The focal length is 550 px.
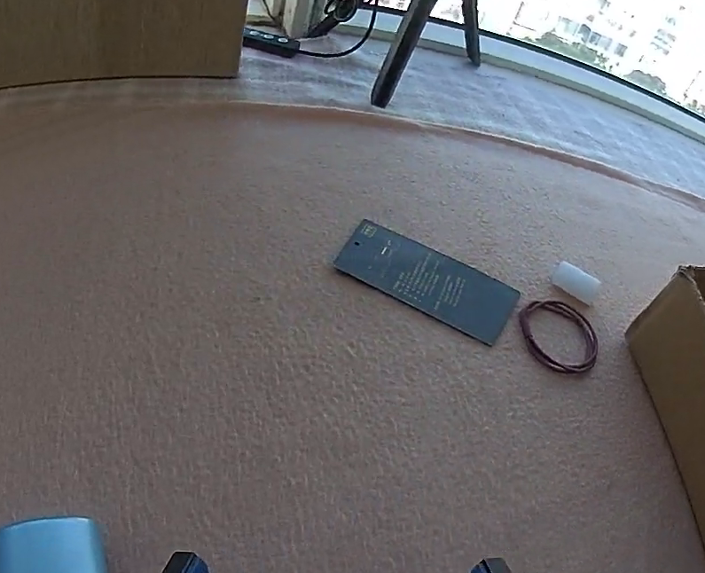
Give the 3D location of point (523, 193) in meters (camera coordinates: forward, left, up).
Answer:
(0.384, -0.123, 0.072)

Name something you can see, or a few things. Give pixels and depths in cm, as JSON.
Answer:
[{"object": "lotion tube", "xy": [50, 569], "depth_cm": 13.2}, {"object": "dark card", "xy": [426, 279], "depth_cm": 29.1}]

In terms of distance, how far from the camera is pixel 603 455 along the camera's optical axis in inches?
9.60

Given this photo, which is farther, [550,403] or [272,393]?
[550,403]

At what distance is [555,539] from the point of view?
0.679ft

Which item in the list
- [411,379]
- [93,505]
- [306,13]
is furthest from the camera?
[306,13]

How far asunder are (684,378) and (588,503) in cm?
9.3

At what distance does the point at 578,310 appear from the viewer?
0.312 metres

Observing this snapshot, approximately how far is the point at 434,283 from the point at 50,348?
0.194 m

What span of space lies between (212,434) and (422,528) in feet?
0.301

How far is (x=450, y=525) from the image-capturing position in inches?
7.91

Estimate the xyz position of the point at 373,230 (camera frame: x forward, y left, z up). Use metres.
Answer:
(0.309, -0.012, 0.032)

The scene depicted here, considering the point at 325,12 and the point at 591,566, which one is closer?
the point at 591,566

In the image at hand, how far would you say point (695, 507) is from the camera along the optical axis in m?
0.232

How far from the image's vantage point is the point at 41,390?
0.199 metres

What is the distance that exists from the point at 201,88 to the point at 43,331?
9.62 inches

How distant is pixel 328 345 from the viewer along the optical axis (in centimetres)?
24.8

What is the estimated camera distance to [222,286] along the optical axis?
0.258 m
